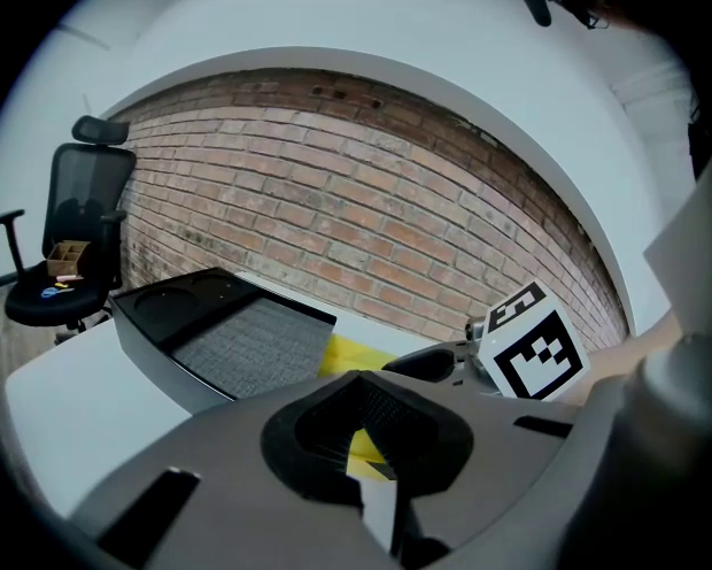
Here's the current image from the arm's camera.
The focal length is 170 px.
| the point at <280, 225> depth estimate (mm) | 476 |
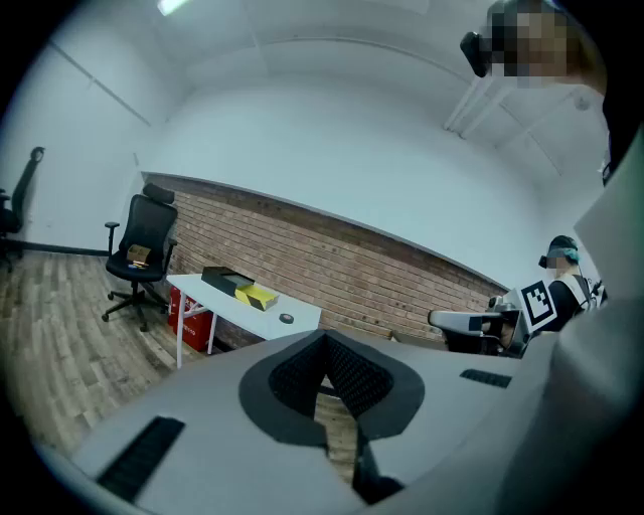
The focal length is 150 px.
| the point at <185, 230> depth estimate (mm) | 1224 |
